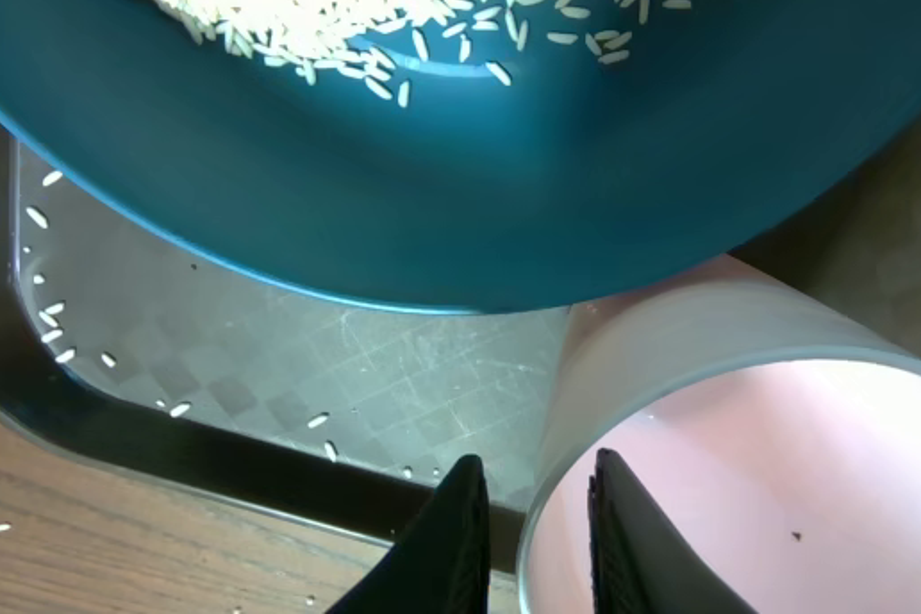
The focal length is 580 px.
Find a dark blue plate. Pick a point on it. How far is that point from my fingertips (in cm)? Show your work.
Where the fingertips would meet: pixel (527, 503), depth ≈ 9.5 cm
Dark blue plate: pixel (520, 197), depth ≈ 13.6 cm
Ahead = object depth - fingertip depth = 13.6 - 9.5 = 4.1 cm
Right of the fingertips ≈ -0.2 cm
Down from the fingertips ≈ -5.7 cm
Straight-line distance = √(ahead² + right² + down²) = √(4.1² + (-0.2)² + (-5.7)²) = 7.0 cm
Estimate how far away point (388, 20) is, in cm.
13.3
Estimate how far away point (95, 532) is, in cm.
19.7
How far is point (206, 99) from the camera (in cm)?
12.5
